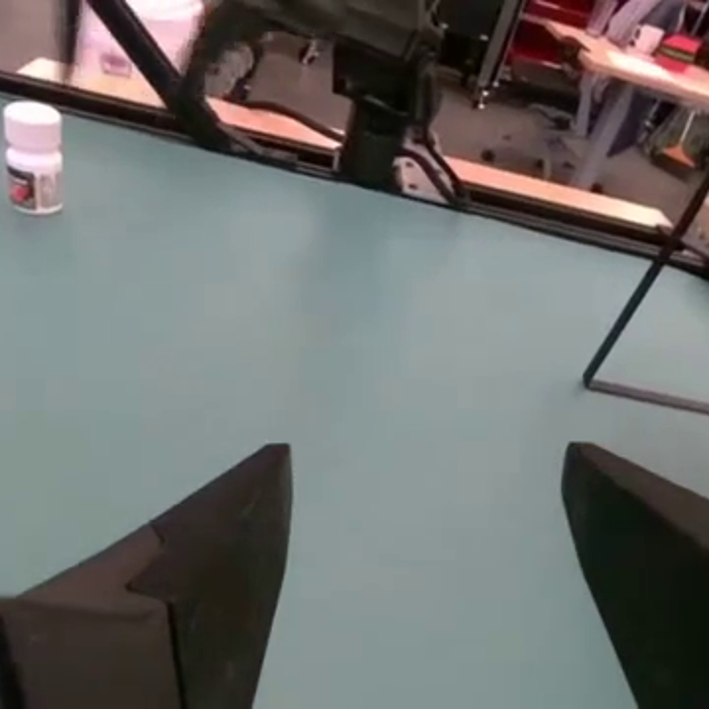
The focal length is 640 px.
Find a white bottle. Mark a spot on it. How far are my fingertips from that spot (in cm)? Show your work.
Where the fingertips would meet: pixel (427, 466), depth ≈ 10.9 cm
White bottle: pixel (32, 119), depth ≈ 40.8 cm
Forward = object depth - fingertip depth = 40.8 - 10.9 = 29.9 cm
Right of the fingertips ≈ -22.6 cm
Down from the fingertips ≈ -17.3 cm
Total distance = √(forward² + right² + down²) = √(29.9² + (-22.6)² + (-17.3)²) = 41.3 cm
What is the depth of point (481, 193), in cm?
63.0
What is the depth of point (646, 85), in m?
2.192
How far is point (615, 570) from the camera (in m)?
0.088
